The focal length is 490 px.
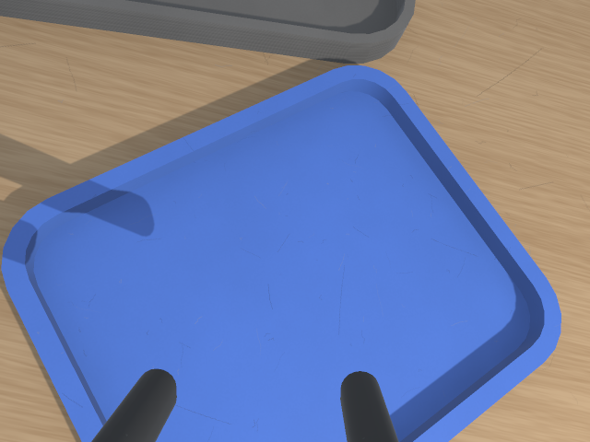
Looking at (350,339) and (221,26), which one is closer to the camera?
(350,339)

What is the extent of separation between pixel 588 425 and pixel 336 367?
0.11 metres

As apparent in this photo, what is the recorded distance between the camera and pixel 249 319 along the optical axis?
192 millimetres

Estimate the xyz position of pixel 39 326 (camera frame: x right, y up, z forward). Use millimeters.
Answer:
(-88, -36, 169)

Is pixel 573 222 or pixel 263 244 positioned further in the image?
pixel 573 222

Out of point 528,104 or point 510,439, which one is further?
point 528,104

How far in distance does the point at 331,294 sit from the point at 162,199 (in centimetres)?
7.9

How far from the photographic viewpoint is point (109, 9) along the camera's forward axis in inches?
8.47

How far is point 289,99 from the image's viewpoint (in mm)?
217

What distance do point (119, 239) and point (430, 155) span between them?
14.0cm

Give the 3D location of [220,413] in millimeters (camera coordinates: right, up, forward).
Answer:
(-27, -70, 179)

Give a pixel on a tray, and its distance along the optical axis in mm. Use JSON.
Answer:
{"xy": [285, 274], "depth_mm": 200}

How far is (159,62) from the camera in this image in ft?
0.74

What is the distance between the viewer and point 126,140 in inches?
8.32

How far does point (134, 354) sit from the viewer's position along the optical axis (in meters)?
0.18

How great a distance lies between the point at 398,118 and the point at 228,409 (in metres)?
0.15

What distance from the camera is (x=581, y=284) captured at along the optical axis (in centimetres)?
22.6

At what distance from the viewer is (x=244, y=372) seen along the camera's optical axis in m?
0.18
